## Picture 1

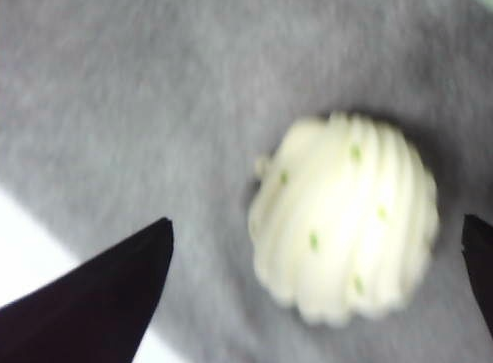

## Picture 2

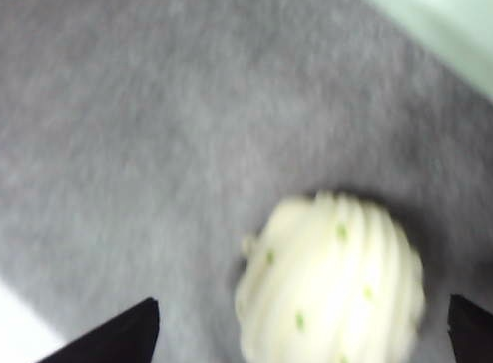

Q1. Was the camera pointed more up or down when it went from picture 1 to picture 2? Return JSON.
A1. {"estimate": "up"}

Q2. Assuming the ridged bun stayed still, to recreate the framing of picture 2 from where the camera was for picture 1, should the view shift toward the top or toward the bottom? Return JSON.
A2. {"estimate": "toward the top"}

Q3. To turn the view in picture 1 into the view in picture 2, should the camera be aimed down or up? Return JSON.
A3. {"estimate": "up"}

